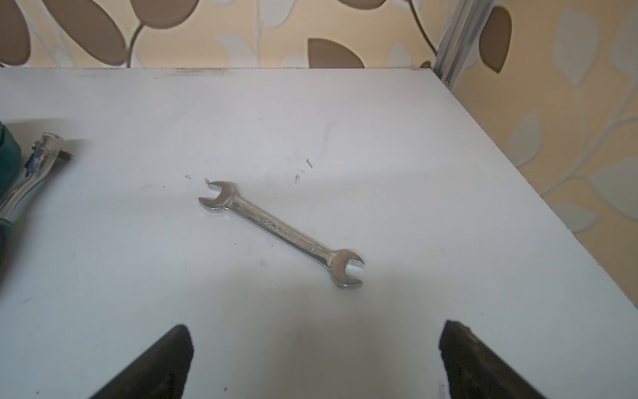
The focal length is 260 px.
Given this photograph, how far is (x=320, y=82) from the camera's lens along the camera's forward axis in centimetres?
37.5

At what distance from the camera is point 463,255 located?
0.207 metres

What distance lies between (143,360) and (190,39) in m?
0.399

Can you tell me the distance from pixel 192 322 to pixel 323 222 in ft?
0.365

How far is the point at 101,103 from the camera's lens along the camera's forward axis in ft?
0.968

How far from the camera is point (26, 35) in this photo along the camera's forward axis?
32.1 cm

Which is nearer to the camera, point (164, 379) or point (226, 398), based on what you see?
point (164, 379)

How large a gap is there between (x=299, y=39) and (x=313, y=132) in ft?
0.580

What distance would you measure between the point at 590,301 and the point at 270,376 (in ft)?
0.762

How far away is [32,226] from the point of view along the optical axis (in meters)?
0.182

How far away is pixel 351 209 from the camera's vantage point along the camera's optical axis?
0.721 ft

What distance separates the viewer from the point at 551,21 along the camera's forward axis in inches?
11.42

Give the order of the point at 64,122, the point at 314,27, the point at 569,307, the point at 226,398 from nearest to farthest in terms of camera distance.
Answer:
the point at 226,398 < the point at 569,307 < the point at 64,122 < the point at 314,27

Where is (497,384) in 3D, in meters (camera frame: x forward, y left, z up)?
(0.073, -0.049, -0.048)

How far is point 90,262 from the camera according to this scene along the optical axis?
0.171 metres

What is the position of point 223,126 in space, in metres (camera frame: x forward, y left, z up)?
(0.280, 0.107, 0.076)

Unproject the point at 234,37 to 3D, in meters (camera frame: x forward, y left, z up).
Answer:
(0.359, 0.121, 0.216)

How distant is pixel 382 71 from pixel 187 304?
0.409m

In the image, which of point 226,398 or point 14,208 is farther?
point 14,208

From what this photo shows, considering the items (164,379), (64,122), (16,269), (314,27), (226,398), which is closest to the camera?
(164,379)

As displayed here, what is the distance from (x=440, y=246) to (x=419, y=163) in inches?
3.75

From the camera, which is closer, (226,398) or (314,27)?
(226,398)

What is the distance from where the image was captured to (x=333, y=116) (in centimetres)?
31.3
